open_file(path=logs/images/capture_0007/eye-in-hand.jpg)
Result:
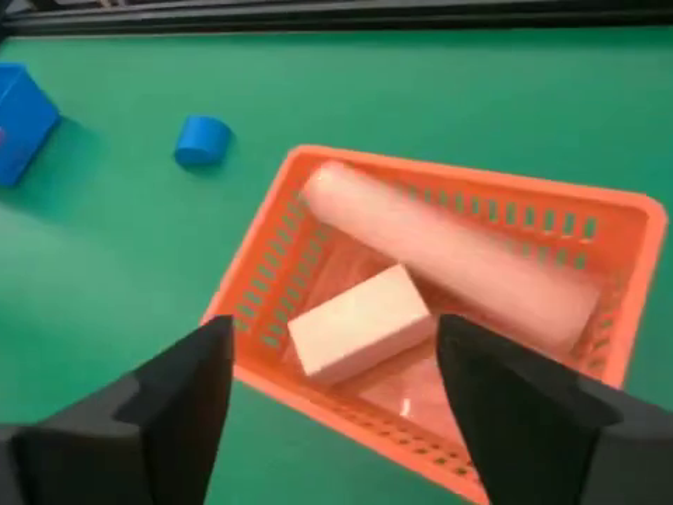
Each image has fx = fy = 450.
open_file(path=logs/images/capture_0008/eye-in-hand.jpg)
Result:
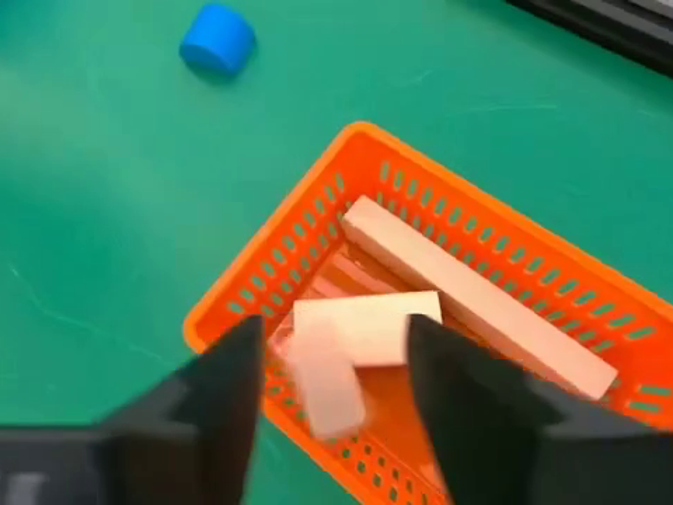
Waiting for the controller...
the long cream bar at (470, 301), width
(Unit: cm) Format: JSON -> {"answer_cm": 2.0}
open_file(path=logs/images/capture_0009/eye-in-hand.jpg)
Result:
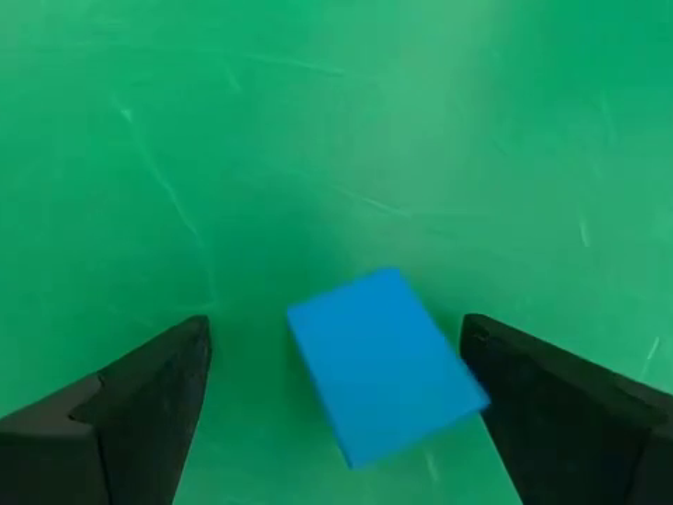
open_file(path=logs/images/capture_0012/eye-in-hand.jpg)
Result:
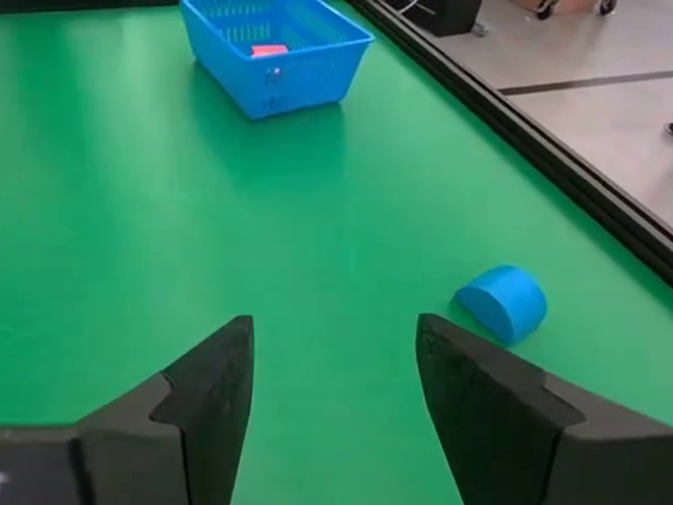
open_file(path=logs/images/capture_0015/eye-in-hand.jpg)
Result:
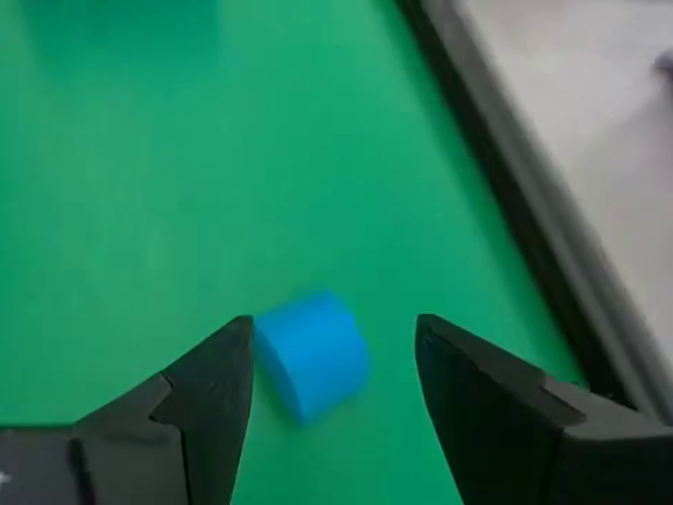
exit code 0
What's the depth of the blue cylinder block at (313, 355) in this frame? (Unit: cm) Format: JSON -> {"answer_cm": 14.8}
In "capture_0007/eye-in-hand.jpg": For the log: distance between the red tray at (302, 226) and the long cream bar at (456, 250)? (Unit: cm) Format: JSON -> {"answer_cm": 7.6}
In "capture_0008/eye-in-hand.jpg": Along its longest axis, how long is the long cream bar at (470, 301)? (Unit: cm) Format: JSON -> {"answer_cm": 11.7}
